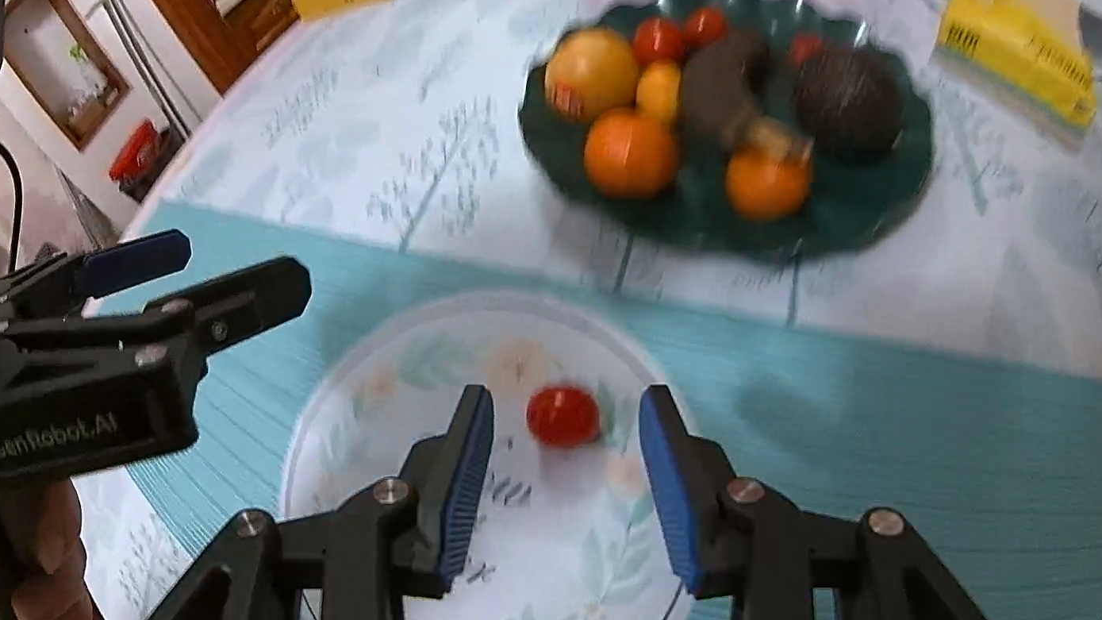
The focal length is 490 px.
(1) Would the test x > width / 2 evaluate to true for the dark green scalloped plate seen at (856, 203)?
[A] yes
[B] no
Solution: [A] yes
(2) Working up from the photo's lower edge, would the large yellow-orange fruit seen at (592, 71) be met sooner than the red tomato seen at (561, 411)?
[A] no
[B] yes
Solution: [A] no
